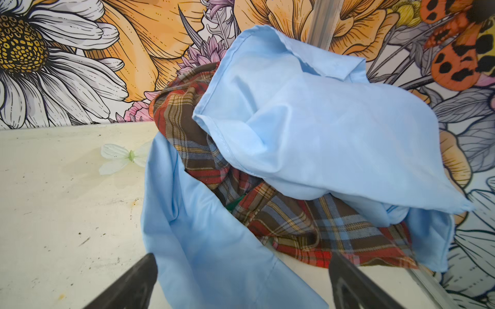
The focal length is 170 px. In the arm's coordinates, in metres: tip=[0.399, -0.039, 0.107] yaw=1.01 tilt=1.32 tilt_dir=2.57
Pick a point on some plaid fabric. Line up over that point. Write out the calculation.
Plaid fabric: pixel (308, 229)
Going straight down, the gripper lands at: (236, 302)
Error right in the picture: about 0.071 m
Error up in the picture: about 0.051 m
Picture right, in the arm's axes = (cos(yaw), sin(yaw)) = (cos(1.01), sin(1.01)) = (0.532, 0.847)
Picture up, in the arm's axes = (-sin(yaw), cos(yaw)) = (-0.847, 0.532)
Move = error right * picture right + error up * picture up = 0.071 * (0.532, 0.847) + 0.051 * (-0.847, 0.532) = (-0.005, 0.087) m
Target = tip + move = (0.399, -0.039) + (-0.005, 0.087) = (0.394, 0.048) m
Distance to move = sqrt((-0.005)^2 + 0.087^2) = 0.087 m
Already lined up (within 0.02 m)? 0.087 >= 0.02, so no
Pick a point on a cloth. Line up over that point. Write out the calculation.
Cloth: pixel (219, 271)
Going straight down, the gripper lands at: (236, 302)
Error right in the picture: about -0.017 m
Error up in the picture: about 0.023 m
Picture right, in the arm's axes = (cos(yaw), sin(yaw)) = (cos(1.01), sin(1.01)) = (0.532, 0.847)
Picture up, in the arm's axes = (-sin(yaw), cos(yaw)) = (-0.847, 0.532)
Move = error right * picture right + error up * picture up = -0.017 * (0.532, 0.847) + 0.023 * (-0.847, 0.532) = (-0.029, -0.002) m
Target = tip + move = (0.399, -0.039) + (-0.029, -0.002) = (0.370, -0.041) m
Distance to move = sqrt((-0.029)^2 + (-0.002)^2) = 0.029 m
Already lined up (within 0.02 m)? 0.029 >= 0.02, so no
